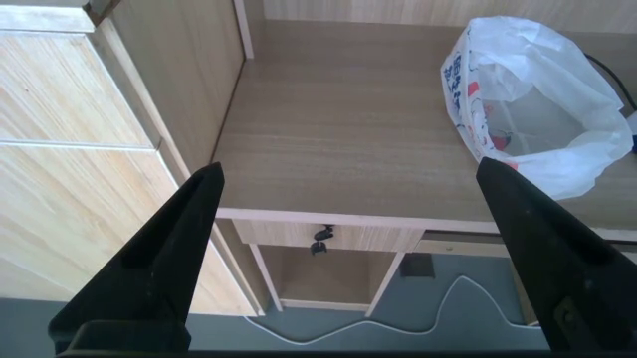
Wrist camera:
What's the straight distance from the point at (567, 268) over to the shopping bag at (533, 94)? Answer in a sentence. Answer: The distance separating the point at (567, 268) and the shopping bag at (533, 94) is roughly 61.5 cm.
What's the straight distance from the point at (241, 34) over to the point at (494, 302)? Answer in a sentence. Answer: The distance separating the point at (241, 34) and the point at (494, 302) is roughly 108.9 cm.
What's the straight distance from the point at (192, 269) over to the point at (635, 74)? Answer in a sentence. Answer: The distance separating the point at (192, 269) and the point at (635, 74) is roughly 87.0 cm.
What's the straight distance from the point at (122, 209) over to the point at (148, 134)? Answer in a sentence. Answer: The distance separating the point at (122, 209) and the point at (148, 134) is roughly 18.9 cm.
Could you check which is nearer to the camera, the point at (192, 269) or the shopping bag at (533, 94)? Answer in a sentence. Answer: Between the point at (192, 269) and the shopping bag at (533, 94), the one that comes first in depth is the point at (192, 269).
